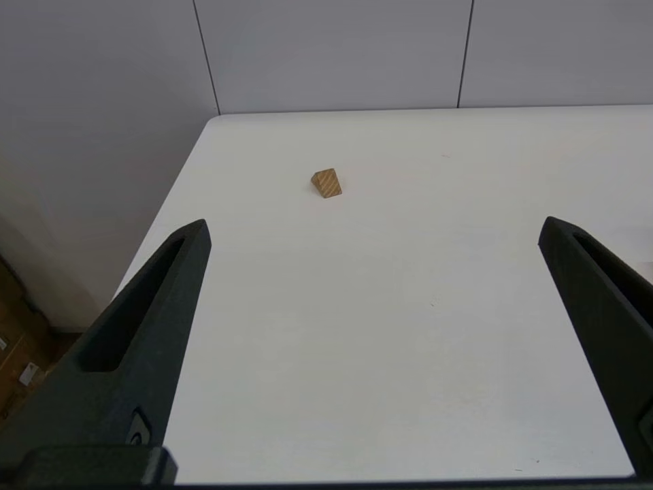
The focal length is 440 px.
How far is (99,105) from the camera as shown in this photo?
0.756 m

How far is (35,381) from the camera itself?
123.8 centimetres

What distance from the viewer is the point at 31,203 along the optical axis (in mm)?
932

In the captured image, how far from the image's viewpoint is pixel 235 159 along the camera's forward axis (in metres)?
0.626

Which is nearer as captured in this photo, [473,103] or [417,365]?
[417,365]

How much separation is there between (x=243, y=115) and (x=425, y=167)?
0.322m

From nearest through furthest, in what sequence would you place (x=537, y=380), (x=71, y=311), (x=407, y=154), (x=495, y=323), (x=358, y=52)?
(x=537, y=380), (x=495, y=323), (x=407, y=154), (x=358, y=52), (x=71, y=311)

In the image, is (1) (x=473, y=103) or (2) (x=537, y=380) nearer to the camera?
(2) (x=537, y=380)

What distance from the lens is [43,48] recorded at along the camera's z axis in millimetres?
696

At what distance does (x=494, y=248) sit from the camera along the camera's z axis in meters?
0.464

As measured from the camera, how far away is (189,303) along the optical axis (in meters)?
0.106

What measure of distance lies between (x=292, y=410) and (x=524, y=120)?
0.574m

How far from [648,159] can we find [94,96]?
0.853 m

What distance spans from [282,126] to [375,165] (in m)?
0.183

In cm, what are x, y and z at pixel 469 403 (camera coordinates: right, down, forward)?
(11.2, 12.5, 33.6)

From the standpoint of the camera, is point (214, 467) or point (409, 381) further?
point (409, 381)

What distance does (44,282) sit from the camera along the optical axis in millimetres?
1121

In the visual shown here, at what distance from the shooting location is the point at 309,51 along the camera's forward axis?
0.663 m

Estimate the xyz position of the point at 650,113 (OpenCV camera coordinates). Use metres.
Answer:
(0.520, -0.211, 0.673)

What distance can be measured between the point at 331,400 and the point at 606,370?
0.279 m

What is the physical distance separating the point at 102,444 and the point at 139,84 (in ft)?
2.529

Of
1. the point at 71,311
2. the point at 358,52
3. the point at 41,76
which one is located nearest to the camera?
the point at 358,52

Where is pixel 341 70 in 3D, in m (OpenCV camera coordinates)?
(0.025, -0.270, 0.681)
